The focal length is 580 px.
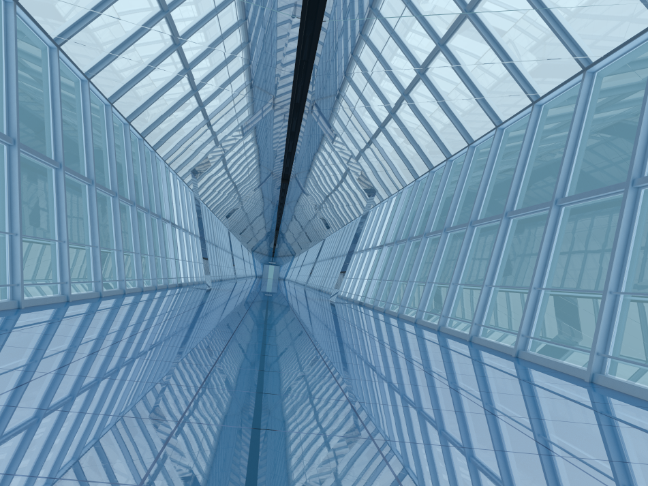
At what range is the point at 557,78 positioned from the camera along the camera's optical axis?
31.7ft

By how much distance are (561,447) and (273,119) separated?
8.54 metres

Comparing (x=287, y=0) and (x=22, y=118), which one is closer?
(x=287, y=0)

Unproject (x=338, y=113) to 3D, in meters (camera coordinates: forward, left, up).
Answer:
(10.58, -0.28, 2.35)

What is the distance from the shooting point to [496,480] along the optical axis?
298 centimetres

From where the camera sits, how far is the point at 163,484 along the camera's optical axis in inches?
96.9

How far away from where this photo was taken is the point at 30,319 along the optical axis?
7210 mm

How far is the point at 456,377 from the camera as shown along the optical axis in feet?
20.2

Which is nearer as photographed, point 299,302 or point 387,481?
point 387,481

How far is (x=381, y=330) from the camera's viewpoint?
11365mm

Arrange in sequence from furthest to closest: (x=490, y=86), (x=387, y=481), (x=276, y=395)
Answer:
(x=490, y=86) → (x=276, y=395) → (x=387, y=481)

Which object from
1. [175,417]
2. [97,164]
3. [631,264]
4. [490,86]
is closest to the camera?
[175,417]

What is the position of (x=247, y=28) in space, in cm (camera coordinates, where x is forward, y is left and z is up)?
(696, 98, 266)

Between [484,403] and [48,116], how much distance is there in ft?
102

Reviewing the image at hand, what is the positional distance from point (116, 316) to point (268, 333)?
2.15 metres

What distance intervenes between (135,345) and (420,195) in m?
30.5

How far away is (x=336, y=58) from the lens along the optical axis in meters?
7.54

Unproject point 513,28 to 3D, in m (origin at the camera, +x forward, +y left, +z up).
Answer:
(7.07, -2.47, 2.69)

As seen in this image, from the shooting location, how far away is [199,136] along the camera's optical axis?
1526 centimetres

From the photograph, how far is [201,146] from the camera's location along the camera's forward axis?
1666cm

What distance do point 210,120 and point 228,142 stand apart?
6.68ft

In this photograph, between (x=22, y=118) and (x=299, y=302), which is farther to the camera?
(x=22, y=118)

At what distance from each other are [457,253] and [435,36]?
74.9 feet
